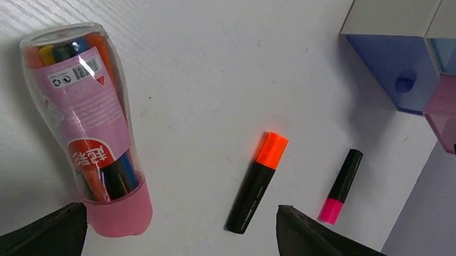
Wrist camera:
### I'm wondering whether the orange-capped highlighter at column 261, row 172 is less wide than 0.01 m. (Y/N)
N.

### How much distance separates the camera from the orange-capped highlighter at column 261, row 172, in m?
0.326 m.

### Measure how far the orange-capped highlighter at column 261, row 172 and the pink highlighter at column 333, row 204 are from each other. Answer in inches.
7.2 in.

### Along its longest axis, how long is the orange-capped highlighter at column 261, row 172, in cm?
10.3 cm.

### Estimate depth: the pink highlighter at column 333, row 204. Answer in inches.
17.9 in.

